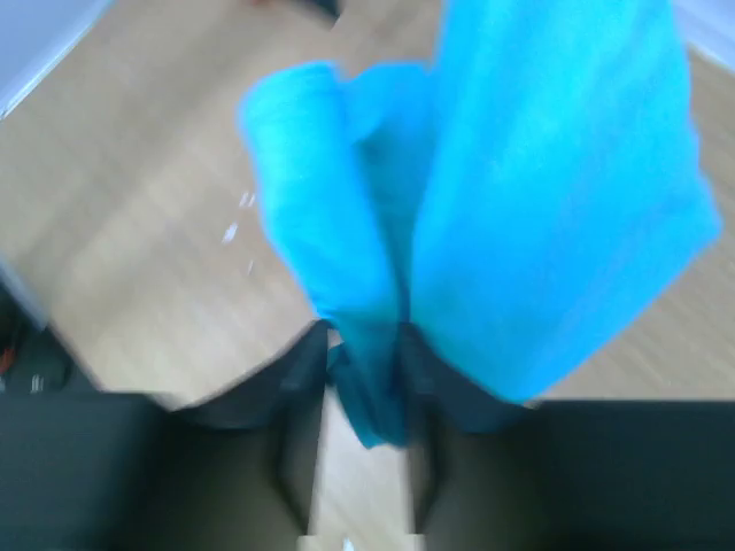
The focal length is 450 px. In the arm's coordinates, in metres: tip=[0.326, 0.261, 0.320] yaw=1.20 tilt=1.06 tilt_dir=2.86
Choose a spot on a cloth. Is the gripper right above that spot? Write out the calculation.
Cloth: pixel (386, 194)
Where the gripper would land: (360, 329)
Offset right in the picture ≈ 0.008 m
Offset up in the picture ≈ 0.049 m
Picture right, in the arm's axes = (cos(yaw), sin(yaw)) = (cos(1.20), sin(1.20)) = (0.362, 0.932)
Picture up, in the arm's axes = (-sin(yaw), cos(yaw)) = (-0.932, 0.362)
Move = offset right × picture right + offset up × picture up = 0.008 × (0.362, 0.932) + 0.049 × (-0.932, 0.362) = (-0.043, 0.025) m
New position = tip + move = (0.326, 0.261) + (-0.043, 0.025) = (0.283, 0.286) m
Length of the move = √((-0.043)² + 0.025²) = 0.050 m
Lined up (within 0.02 m)? 0.050 ≥ 0.02, so no
